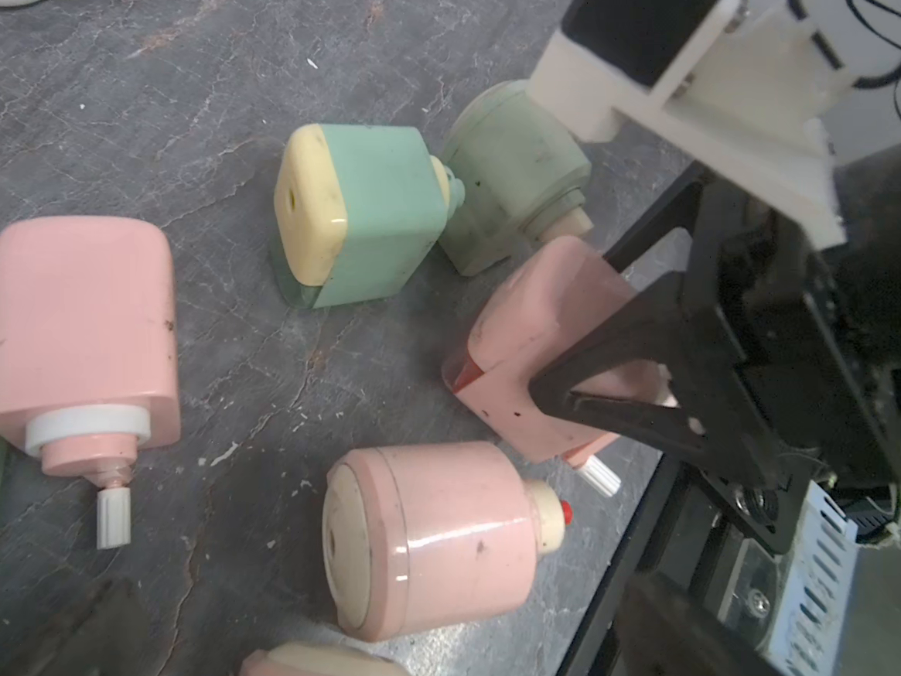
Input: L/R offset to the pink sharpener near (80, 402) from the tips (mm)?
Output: 88 to the left
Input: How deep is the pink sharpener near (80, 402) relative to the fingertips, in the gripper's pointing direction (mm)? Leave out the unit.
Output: 63
